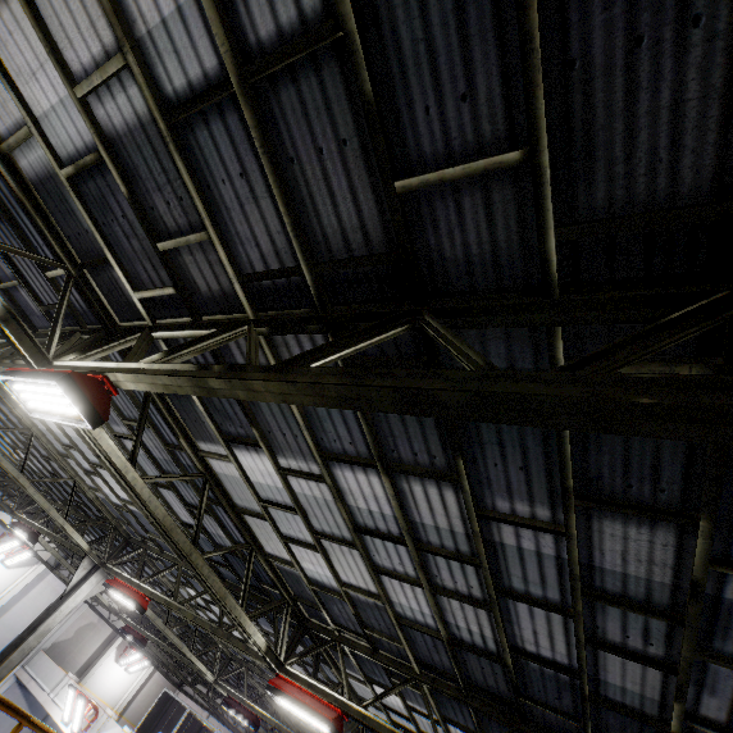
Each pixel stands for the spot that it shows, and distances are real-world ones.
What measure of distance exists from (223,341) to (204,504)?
404 centimetres

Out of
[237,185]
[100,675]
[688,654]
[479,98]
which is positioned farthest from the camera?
[100,675]

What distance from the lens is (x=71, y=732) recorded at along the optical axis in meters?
19.3

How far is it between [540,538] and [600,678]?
257cm

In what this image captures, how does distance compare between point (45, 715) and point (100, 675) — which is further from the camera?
point (100, 675)

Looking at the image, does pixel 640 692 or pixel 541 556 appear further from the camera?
pixel 640 692

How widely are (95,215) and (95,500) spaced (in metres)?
11.1

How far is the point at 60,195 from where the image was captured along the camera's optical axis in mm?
4727

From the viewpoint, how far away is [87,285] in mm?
5445

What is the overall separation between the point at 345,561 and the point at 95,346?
4.89 m

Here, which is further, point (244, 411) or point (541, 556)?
point (244, 411)

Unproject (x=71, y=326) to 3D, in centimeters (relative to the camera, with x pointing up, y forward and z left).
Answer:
(65, 660, 479)

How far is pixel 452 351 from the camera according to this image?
2.59 m

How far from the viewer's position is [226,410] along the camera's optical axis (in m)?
5.76

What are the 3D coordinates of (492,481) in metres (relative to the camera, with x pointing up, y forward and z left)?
(-1.13, 4.05, -1.24)

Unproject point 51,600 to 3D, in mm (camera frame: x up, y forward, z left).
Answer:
(-14068, 24555, 18928)

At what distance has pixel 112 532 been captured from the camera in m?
12.9

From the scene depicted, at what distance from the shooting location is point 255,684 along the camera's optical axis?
59.6 ft

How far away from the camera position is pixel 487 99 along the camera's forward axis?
7.61 feet

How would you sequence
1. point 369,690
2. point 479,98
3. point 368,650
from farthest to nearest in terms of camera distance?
point 369,690 → point 368,650 → point 479,98

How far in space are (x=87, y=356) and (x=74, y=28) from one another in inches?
134

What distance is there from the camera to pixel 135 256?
472 centimetres

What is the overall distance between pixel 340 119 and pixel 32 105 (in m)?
3.60
